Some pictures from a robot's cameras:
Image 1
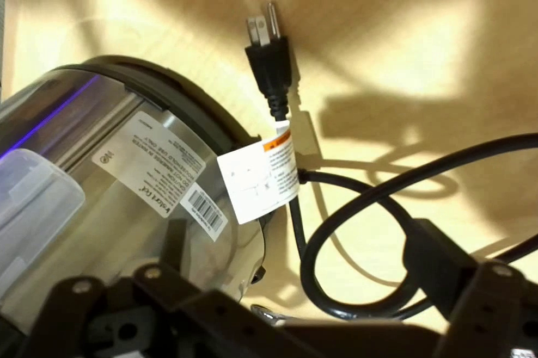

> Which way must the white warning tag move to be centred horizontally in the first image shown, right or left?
Right.
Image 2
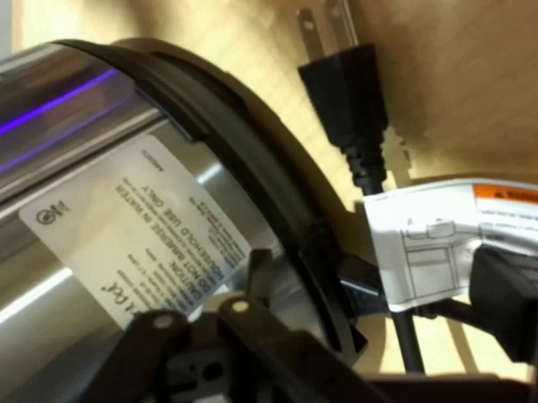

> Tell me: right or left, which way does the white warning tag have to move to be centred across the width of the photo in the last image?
Left.
